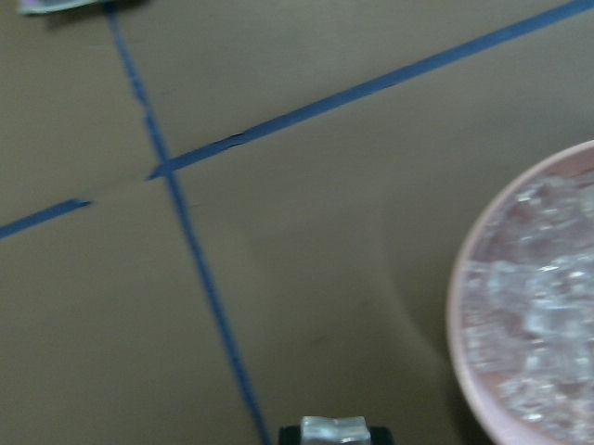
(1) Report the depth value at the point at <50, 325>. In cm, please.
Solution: 37.2
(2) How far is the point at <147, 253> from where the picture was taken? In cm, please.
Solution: 35.9
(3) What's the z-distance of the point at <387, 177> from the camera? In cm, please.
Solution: 33.0
